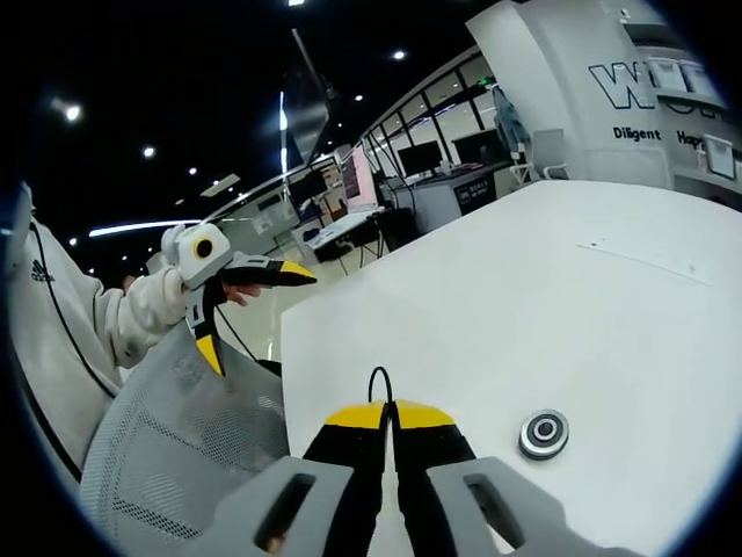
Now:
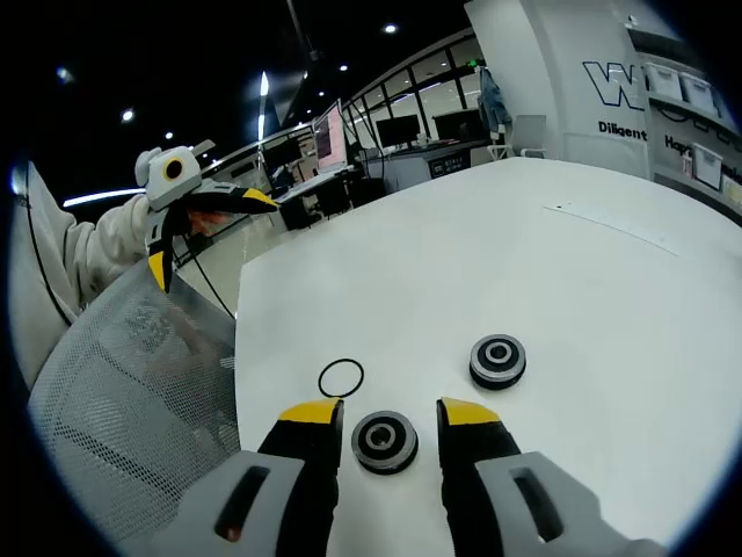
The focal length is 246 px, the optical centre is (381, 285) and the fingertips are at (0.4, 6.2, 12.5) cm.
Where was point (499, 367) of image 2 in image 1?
[546, 442]
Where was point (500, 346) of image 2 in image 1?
[547, 422]
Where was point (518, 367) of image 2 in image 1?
[562, 440]
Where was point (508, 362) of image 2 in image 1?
[554, 437]
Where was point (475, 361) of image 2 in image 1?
[525, 438]
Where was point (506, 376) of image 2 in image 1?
[552, 449]
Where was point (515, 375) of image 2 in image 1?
[559, 448]
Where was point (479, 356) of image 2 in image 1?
[528, 434]
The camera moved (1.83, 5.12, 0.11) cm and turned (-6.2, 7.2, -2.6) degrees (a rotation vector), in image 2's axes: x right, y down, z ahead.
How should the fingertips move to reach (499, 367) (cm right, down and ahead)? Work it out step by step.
Same point in image 1: (546, 442)
Lens distortion: too large to triangulate
Depth by eye ≈ 15.1 cm
Right of the camera ≈ 8.2 cm
Down from the camera ≈ 5.7 cm
From the fingertips = (right, down, depth) − fingertips = (8.2, 5.7, 15.1) − (0.4, 6.2, 12.5) = (7.8, -0.5, 2.6) cm
Is that point where the fingertips would close? no
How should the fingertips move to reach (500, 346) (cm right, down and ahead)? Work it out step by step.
Same point in image 1: (547, 422)
Lens distortion: too large to triangulate
Depth by eye ≈ 16.2 cm
Right of the camera ≈ 8.7 cm
Down from the camera ≈ 4.5 cm
From the fingertips = (right, down, depth) − fingertips = (8.7, 4.5, 16.2) − (0.4, 6.2, 12.5) = (8.3, -1.7, 3.7) cm
Is that point where the fingertips would close? no
